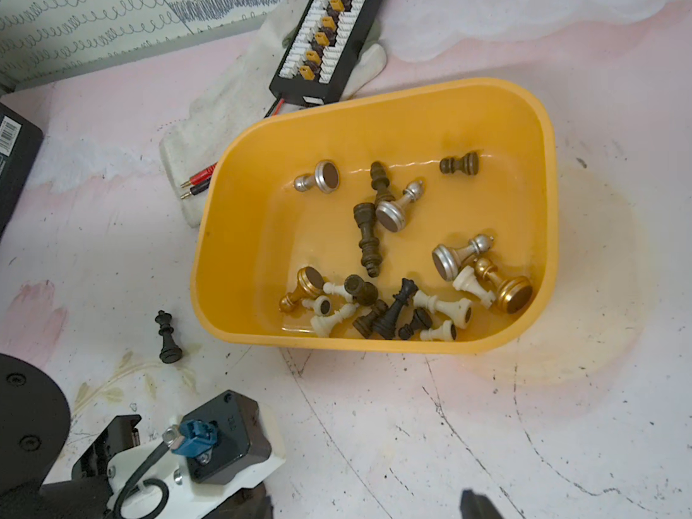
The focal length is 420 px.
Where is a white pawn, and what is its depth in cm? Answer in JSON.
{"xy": [456, 309], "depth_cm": 27.9}
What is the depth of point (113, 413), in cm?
38.5
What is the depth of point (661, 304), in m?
0.252
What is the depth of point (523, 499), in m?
0.249
